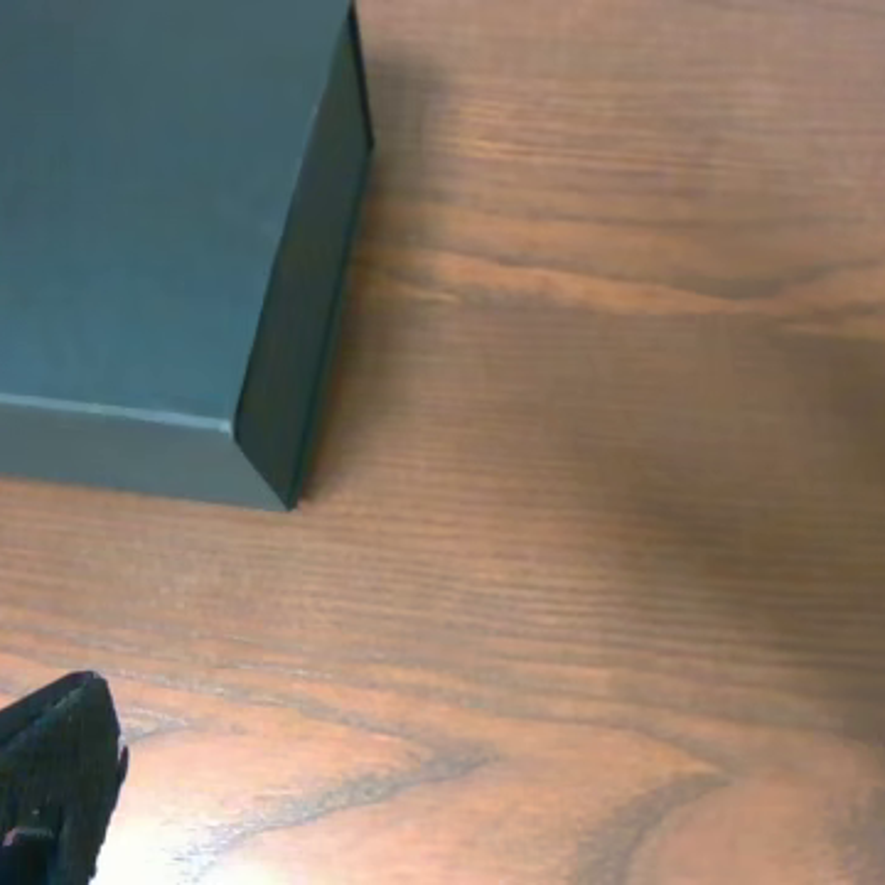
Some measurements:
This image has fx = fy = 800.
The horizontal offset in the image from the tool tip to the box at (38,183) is 0.14 meters to the left.
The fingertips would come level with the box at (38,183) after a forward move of 0.19 meters.
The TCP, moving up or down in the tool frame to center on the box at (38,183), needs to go 0.04 meters up.
